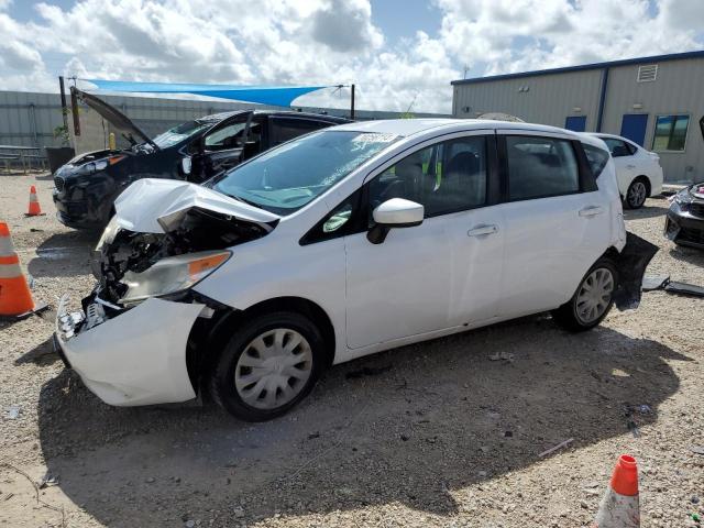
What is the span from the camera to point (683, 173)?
18562mm

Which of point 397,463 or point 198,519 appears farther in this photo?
point 397,463

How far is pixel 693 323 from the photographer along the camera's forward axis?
4871 millimetres

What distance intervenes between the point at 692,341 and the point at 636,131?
1787 centimetres

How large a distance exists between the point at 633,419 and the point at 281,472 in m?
2.16

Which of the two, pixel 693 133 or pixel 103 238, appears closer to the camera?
pixel 103 238

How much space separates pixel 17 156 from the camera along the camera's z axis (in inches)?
757

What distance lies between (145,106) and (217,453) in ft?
71.2

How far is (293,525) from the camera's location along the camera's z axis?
2336 millimetres

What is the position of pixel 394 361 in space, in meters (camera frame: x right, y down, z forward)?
(0.31, 0.72, 3.94)

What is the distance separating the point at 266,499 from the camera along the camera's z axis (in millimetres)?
2488

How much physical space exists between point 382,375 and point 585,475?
4.71 ft

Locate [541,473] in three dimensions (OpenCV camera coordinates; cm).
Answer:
(97, 107, 274)

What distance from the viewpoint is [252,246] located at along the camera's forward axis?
2.85 m

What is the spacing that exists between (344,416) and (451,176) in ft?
5.57

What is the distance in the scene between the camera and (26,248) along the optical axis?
7.09 meters

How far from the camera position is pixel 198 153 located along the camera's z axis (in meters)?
7.11

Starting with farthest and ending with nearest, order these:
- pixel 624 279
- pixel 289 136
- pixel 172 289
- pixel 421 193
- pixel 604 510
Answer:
pixel 289 136, pixel 624 279, pixel 421 193, pixel 172 289, pixel 604 510

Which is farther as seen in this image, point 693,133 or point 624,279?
point 693,133

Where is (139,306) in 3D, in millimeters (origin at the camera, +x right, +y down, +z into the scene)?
(-1078, 215, 2705)

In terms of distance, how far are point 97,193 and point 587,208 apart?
5.62m

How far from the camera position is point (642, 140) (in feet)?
64.2

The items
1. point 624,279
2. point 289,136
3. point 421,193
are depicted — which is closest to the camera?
point 421,193
